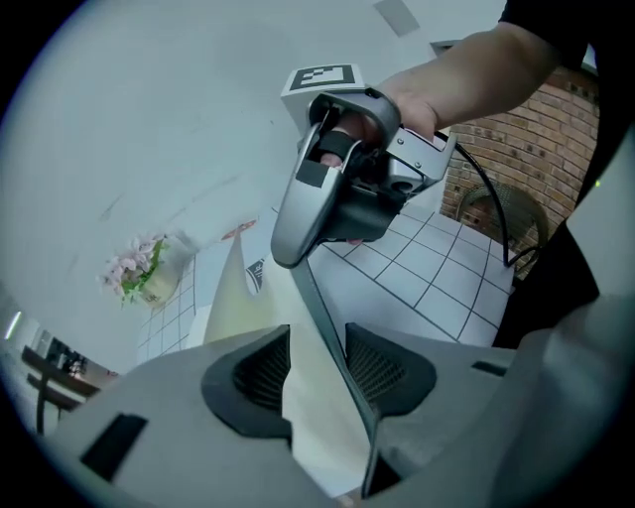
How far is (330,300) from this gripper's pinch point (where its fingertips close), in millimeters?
106

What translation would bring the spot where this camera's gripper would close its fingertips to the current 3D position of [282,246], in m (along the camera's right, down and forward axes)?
(-0.037, -0.058, 0.005)

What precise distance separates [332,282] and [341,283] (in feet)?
0.047

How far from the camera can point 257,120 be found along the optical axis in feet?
1.129

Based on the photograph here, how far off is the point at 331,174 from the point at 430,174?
8.8 cm

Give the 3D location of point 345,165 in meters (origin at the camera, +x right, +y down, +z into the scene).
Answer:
(0.020, -0.068, 0.107)

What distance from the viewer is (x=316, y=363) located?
15.6 centimetres

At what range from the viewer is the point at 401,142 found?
104mm

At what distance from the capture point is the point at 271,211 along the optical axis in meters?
0.475

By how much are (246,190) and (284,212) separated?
1.371 feet

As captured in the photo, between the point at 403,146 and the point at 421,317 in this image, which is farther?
the point at 421,317

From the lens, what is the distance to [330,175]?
10.5 centimetres

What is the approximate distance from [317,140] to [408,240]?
236mm

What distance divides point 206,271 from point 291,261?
1.142ft

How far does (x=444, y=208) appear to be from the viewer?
0.969 metres

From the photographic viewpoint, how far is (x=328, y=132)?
0.106m

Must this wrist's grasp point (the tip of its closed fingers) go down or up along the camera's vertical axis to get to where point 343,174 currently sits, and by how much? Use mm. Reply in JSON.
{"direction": "up", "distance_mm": 114}

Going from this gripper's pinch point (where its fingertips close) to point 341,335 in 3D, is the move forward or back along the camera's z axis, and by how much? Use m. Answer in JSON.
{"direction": "forward", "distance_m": 0.065}

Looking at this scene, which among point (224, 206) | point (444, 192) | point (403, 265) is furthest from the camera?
point (444, 192)

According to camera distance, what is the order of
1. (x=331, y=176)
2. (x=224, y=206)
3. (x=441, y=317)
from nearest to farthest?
(x=331, y=176) < (x=441, y=317) < (x=224, y=206)

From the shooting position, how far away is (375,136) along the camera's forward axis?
0.105 metres

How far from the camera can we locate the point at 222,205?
0.414 m

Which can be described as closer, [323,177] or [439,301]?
[323,177]

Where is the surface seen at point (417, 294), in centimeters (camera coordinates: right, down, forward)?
(13.7, 5.9, 18.5)

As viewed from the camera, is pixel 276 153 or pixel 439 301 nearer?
pixel 439 301

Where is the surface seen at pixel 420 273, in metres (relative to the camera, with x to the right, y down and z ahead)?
(0.156, 0.033, 0.206)

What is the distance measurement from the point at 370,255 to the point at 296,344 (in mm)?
184
